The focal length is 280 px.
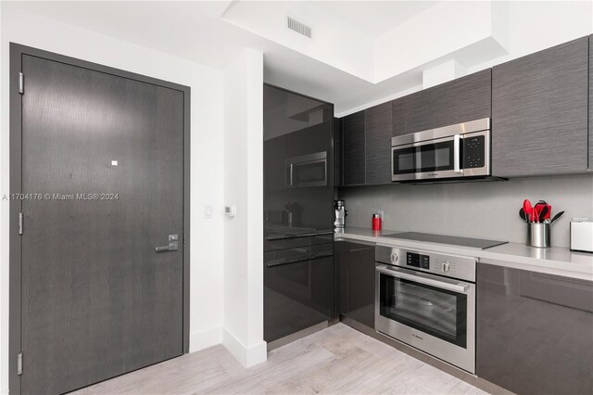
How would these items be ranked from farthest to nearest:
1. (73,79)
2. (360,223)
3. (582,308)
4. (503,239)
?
(360,223), (503,239), (73,79), (582,308)

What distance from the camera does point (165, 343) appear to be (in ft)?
7.32

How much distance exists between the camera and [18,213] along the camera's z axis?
1689 mm

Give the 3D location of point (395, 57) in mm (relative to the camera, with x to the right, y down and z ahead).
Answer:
(920, -1309, 2578)

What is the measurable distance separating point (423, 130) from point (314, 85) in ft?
3.85

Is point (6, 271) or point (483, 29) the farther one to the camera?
point (483, 29)

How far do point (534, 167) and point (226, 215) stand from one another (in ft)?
7.48

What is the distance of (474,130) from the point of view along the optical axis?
78.4 inches

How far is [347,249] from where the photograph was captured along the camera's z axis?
8.97 feet

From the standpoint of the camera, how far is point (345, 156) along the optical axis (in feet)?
10.0

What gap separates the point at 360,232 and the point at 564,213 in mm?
1544

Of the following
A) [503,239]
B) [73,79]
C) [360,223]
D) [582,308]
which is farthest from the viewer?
[360,223]

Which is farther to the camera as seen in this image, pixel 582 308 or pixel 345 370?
pixel 345 370

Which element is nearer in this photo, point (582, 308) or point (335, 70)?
point (582, 308)

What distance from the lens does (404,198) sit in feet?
9.73

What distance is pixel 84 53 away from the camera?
6.27 ft

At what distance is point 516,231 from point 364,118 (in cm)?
163

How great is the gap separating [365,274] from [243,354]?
4.07ft

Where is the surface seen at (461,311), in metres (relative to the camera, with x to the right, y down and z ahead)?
(1.14, 0.78, 1.90)

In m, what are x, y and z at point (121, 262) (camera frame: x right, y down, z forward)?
(-1.29, 0.48, 2.04)

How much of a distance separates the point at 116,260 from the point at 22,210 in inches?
24.3

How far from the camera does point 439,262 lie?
202cm

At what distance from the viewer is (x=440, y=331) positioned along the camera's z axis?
2.03m
